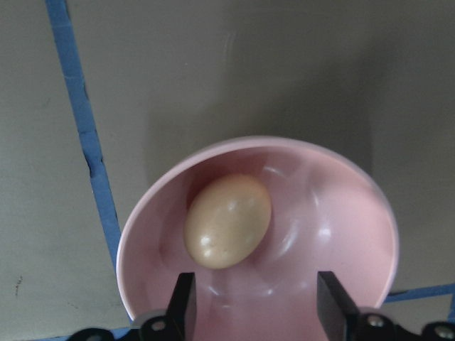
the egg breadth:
5.6 centimeters
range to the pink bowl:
18.8 centimeters
